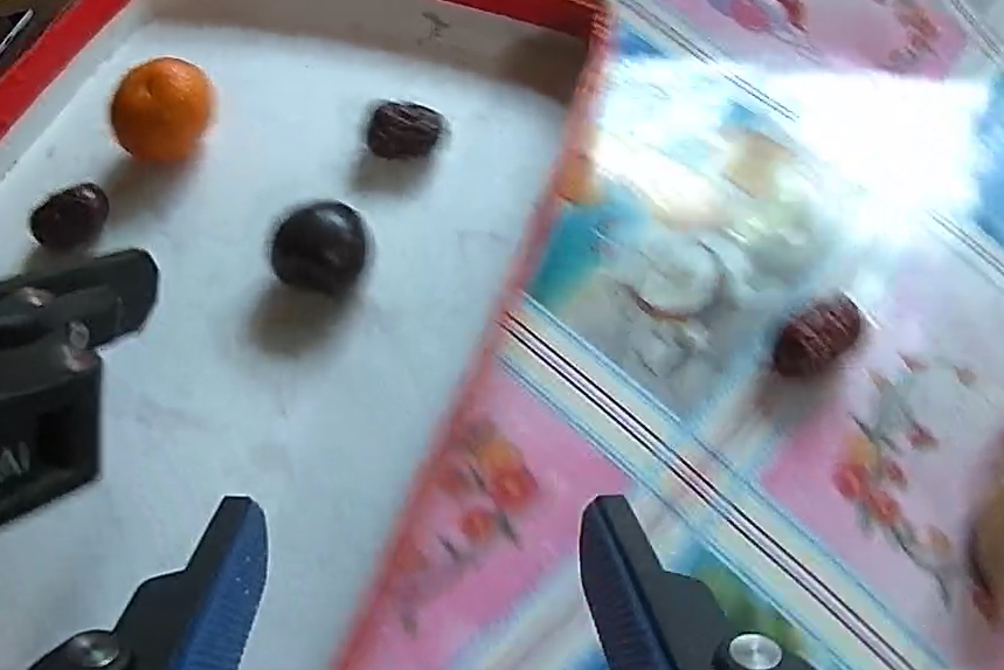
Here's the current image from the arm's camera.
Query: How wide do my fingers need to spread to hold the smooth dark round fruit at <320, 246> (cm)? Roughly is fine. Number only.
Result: 3
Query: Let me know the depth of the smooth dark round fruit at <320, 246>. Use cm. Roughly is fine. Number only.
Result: 19
